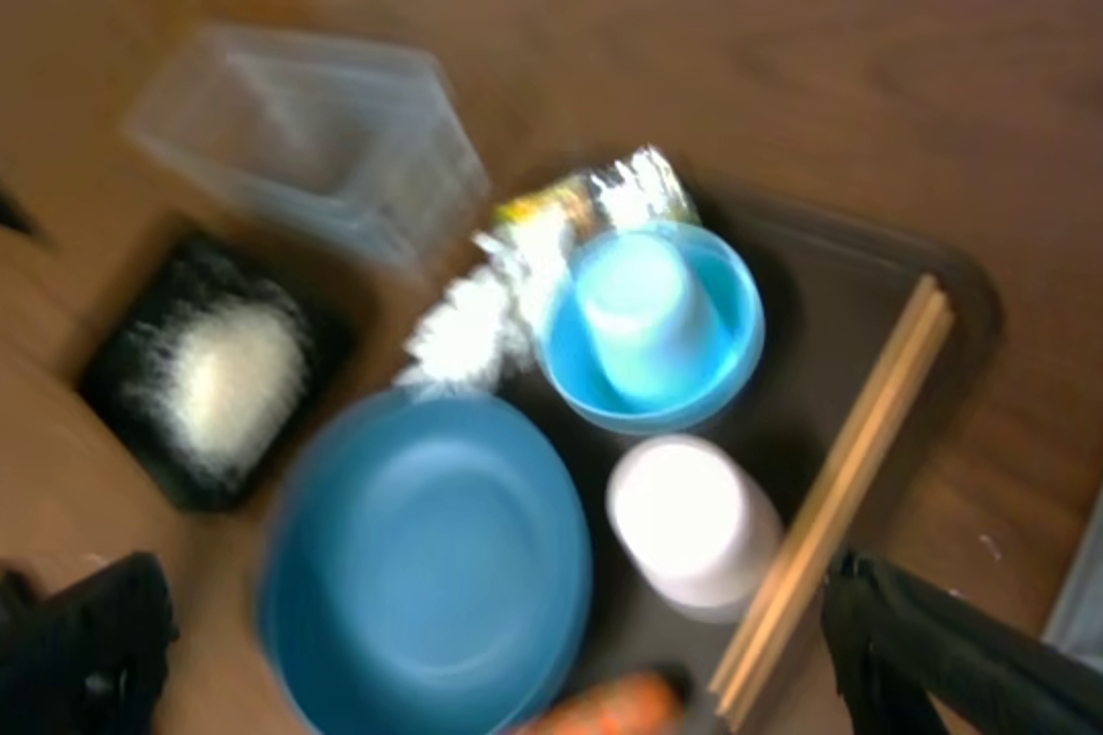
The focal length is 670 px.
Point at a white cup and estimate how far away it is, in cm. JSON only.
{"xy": [695, 519], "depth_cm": 26.8}
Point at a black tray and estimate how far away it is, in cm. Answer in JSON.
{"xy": [840, 268], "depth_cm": 36.5}
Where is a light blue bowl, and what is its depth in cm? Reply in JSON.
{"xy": [572, 366], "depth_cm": 37.3}
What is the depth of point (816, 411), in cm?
34.3
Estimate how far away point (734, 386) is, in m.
0.335
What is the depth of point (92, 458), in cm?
58.7
